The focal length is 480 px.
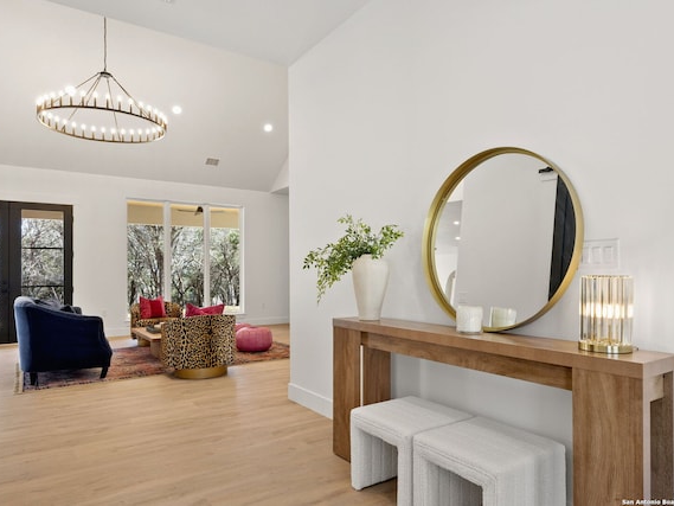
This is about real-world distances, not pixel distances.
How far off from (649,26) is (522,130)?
0.62 metres

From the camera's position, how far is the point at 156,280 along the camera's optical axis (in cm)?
894

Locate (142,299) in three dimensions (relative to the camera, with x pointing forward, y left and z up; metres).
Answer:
(7.58, 3.07, -0.73)

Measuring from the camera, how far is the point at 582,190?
6.63 feet

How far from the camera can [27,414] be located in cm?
383

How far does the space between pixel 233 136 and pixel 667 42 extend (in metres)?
7.54

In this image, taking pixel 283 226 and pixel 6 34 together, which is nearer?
pixel 6 34

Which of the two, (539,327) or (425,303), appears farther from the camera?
(425,303)

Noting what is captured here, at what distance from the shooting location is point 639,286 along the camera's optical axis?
1.84 meters

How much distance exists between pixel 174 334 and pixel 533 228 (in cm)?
383

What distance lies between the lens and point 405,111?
9.76ft

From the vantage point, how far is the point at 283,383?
15.7 ft

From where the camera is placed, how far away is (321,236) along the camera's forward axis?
3803 millimetres

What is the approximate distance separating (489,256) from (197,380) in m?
3.61

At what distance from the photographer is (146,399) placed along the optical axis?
13.8ft

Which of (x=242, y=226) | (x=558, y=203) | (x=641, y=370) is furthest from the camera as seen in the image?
(x=242, y=226)

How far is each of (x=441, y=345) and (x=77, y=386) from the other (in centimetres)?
399

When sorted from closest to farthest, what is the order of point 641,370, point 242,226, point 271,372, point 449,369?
point 641,370, point 449,369, point 271,372, point 242,226

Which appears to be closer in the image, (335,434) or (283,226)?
(335,434)

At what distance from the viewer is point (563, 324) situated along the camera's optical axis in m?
2.09

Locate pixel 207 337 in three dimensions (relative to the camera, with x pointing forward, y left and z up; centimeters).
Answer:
(507, 137, -89)

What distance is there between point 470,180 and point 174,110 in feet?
20.9

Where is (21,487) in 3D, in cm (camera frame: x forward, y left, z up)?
(252, 165, -123)
